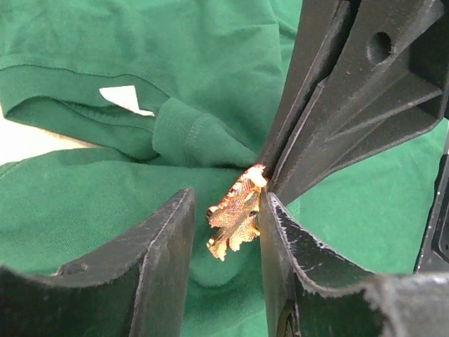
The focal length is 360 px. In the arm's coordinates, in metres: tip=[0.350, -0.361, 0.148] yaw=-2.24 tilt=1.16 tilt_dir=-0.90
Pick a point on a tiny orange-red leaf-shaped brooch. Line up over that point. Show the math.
Tiny orange-red leaf-shaped brooch: at (231, 216)
Where the gripper would land: (226, 197)
Error right in the image ≈ 0.001 m
Error up in the image ≈ -0.007 m
Image right, in the arm's axes = (cos(yaw), sin(yaw)) = (cos(-2.24), sin(-2.24)) = (-0.620, -0.784)
Image up, in the arm's axes = (-sin(yaw), cos(yaw)) = (0.784, -0.620)
Move = error right * image right + error up * image up = 0.001 * (-0.620, -0.784) + (-0.007) * (0.784, -0.620) = (-0.006, 0.004) m
New position = tip + move = (0.350, -0.361) + (-0.006, 0.004) = (0.344, -0.357) m
Distance to move = sqrt((-0.006)^2 + 0.004^2) = 0.007 m
Lined up before moving (within 0.02 m)? 0.007 < 0.02, so yes
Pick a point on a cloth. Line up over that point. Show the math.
Cloth: at (157, 12)
Where the gripper would land: (226, 197)
Error right in the image ≈ -0.008 m
Error up in the image ≈ 0.154 m
Image right, in the arm's axes = (cos(yaw), sin(yaw)) = (cos(-2.24), sin(-2.24)) = (-0.620, -0.784)
Image up, in the arm's axes = (-sin(yaw), cos(yaw)) = (0.784, -0.620)
Move = error right * image right + error up * image up = -0.008 * (-0.620, -0.784) + 0.154 * (0.784, -0.620) = (0.126, -0.089) m
New position = tip + move = (0.350, -0.361) + (0.126, -0.089) = (0.476, -0.450) m
Distance to move = sqrt(0.126^2 + (-0.089)^2) = 0.154 m
Lined up before moving (within 0.02 m)? 0.154 >= 0.02, so no
